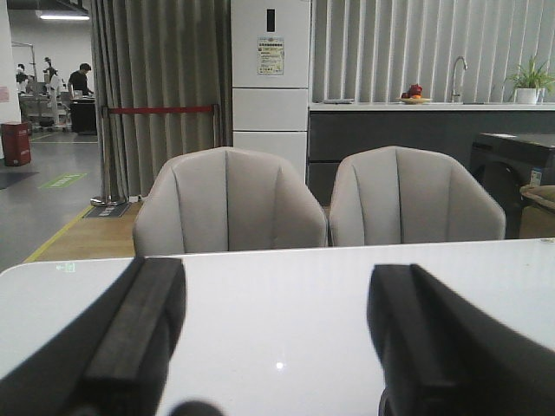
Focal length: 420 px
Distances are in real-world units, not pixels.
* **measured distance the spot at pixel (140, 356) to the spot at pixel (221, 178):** 108.2 centimeters.
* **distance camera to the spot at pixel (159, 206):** 103.6 centimeters.
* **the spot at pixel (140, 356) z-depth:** 8.2 centimeters.
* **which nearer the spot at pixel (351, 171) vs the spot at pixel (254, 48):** The spot at pixel (351, 171).
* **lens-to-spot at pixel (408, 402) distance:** 8.2 centimeters.
